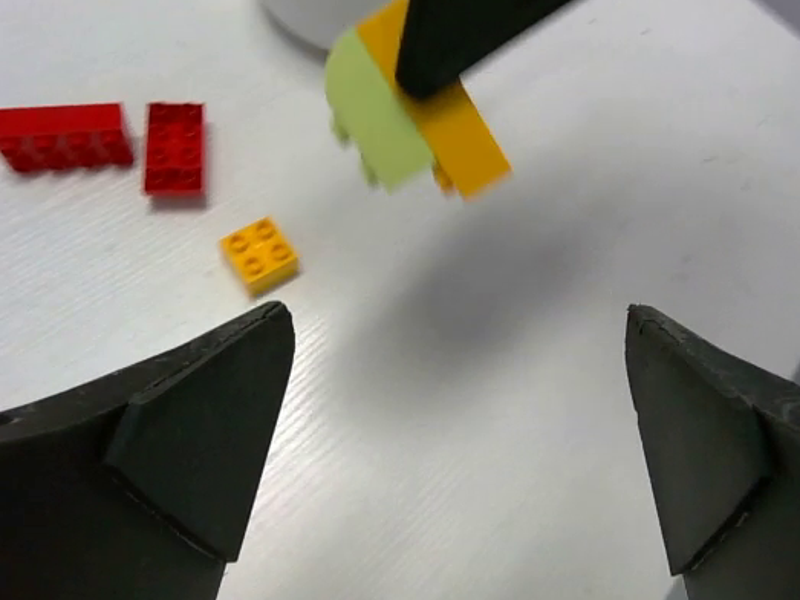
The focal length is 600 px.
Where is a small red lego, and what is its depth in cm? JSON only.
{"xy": [175, 126], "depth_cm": 35.4}
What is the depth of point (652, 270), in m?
0.422
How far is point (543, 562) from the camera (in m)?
0.315
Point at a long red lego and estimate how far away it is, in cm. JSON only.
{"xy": [69, 136], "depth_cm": 32.4}
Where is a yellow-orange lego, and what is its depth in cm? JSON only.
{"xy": [263, 259], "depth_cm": 33.1}
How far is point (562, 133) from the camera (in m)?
0.458
